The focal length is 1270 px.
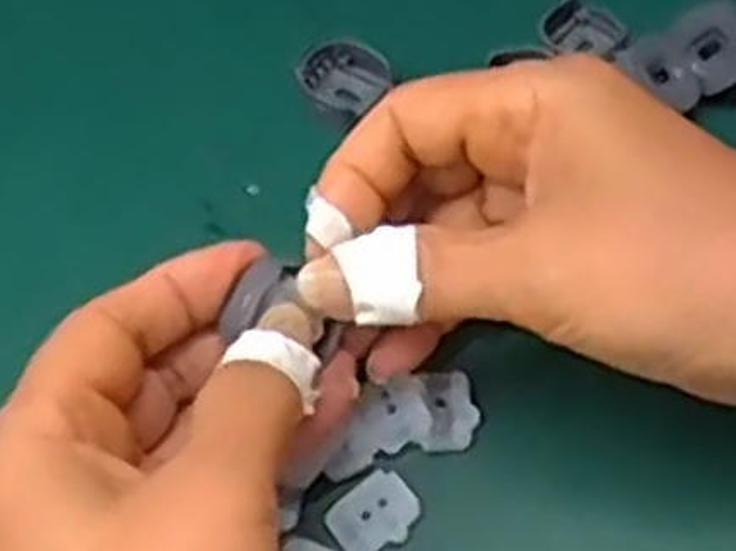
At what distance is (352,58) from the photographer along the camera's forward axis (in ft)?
1.303

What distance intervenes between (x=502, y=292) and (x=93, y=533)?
3.89 inches

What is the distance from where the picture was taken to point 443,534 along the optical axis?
314mm

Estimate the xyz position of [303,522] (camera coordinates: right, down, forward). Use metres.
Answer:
(-0.016, 0.062, 0.318)

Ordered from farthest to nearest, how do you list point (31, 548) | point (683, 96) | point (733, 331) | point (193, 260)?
1. point (683, 96)
2. point (193, 260)
3. point (733, 331)
4. point (31, 548)

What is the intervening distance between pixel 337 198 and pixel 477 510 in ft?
0.282

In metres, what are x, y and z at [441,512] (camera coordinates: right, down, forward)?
(0.018, 0.059, 0.318)

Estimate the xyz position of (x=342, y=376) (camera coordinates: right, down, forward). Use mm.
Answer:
(-6, 24, 306)

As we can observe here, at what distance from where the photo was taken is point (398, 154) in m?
0.301

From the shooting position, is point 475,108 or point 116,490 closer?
point 116,490

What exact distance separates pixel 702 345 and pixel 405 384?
91mm

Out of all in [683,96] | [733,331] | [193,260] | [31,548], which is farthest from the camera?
[683,96]

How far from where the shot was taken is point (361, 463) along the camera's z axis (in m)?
0.326

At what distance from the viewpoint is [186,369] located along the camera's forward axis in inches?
12.00

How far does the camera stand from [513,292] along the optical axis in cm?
27.4

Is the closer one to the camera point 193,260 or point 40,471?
point 40,471

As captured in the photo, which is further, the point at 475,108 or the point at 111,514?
the point at 475,108

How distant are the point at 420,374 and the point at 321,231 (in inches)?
2.29

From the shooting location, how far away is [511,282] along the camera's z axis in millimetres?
273

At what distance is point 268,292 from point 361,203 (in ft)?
0.099

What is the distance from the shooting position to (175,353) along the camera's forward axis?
304 mm

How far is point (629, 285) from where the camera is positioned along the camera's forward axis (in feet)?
0.870
